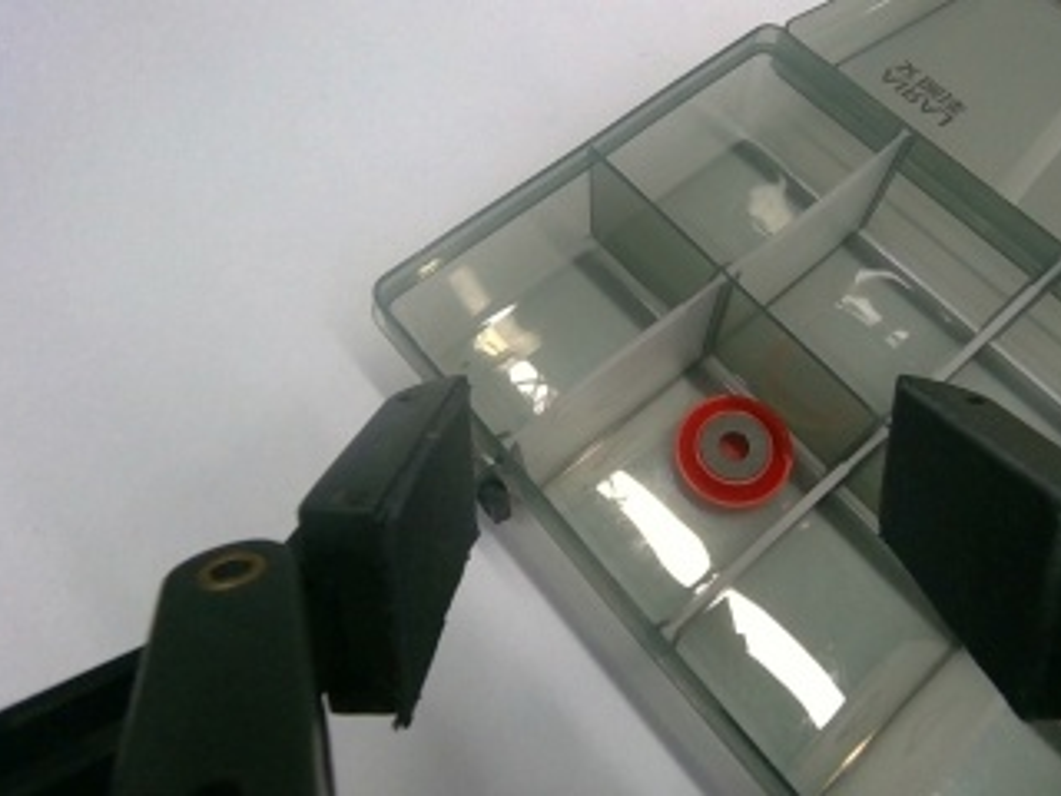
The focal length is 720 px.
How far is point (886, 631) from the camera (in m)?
0.171
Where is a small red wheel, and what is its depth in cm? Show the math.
Pixel: (734, 436)
Edge pixels: (678, 451), (790, 451)
Size in pixels = 790 - 678 = 112 px
Real size ~ 2.8 cm
Distance = focal length * real size / size in pixels = 720 * 2.8 / 112 = 18.0 cm
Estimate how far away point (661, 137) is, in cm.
20.0
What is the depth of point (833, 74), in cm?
18.9
